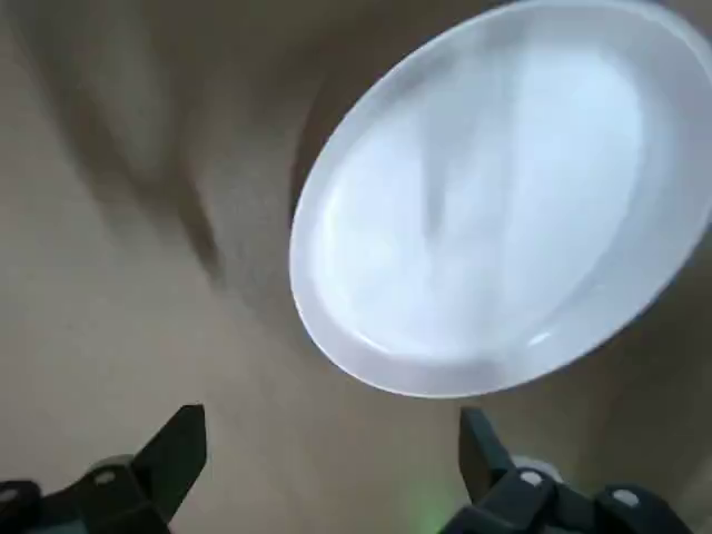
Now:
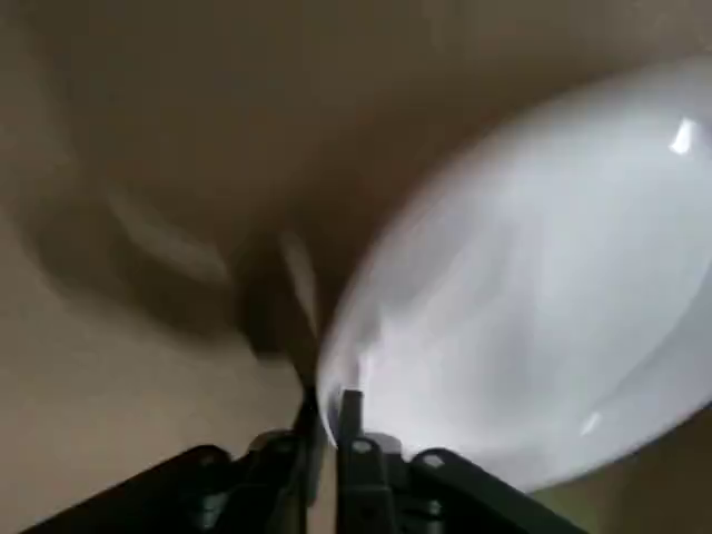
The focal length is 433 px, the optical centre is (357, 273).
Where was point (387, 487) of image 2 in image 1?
on the gripper
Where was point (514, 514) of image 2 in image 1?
on the gripper
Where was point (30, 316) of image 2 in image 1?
[107, 225]
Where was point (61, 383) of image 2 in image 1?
[122, 282]
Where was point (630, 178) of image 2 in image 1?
[558, 146]
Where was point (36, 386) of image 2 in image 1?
[103, 283]
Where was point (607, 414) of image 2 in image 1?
[554, 352]
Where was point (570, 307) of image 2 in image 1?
[516, 252]
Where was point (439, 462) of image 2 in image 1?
on the gripper
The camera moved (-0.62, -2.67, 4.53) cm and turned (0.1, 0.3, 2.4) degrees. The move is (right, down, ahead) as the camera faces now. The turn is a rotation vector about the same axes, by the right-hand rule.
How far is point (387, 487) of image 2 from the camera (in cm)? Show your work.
Match in image 1: it moves with the camera, so can't triangulate
Depth ≈ 8.7 cm
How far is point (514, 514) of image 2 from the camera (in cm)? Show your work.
Match in image 1: it moves with the camera, so can't triangulate
Depth ≈ 8.4 cm
